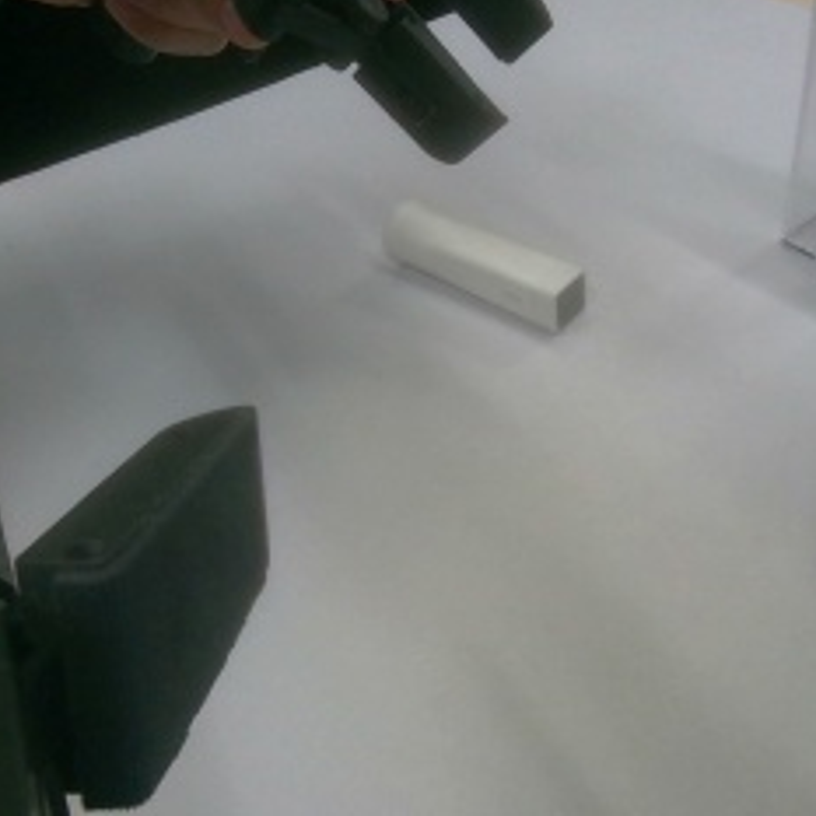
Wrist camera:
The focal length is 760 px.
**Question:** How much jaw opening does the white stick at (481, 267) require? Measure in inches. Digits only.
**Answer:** 1.0

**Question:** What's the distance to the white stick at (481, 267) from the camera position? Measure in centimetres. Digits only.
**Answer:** 29.1

